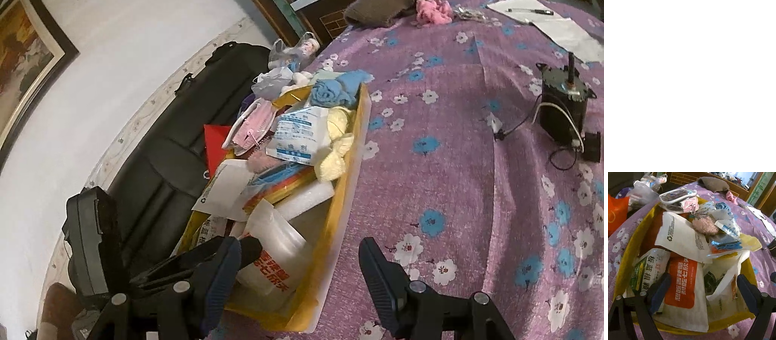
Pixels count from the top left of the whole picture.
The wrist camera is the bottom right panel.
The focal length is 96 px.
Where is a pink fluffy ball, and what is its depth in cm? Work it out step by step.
Location: (705, 226)
Opposite edges: (693, 228), (715, 225)
Size in the image = √((715 − 693)² + (228 − 225)²) = 22 px
Actual size ≈ 3.4 cm
Distance from the camera = focal length × actual size / size in the image = 96 × 3.4 / 22 = 14.8 cm
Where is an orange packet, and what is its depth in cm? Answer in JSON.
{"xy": [682, 285], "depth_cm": 10.1}
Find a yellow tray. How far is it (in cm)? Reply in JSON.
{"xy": [627, 250], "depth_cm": 9.1}
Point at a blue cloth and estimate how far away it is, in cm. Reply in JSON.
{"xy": [723, 206], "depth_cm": 20.7}
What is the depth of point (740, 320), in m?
0.09
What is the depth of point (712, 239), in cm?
14.0
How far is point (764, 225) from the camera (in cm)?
49.8
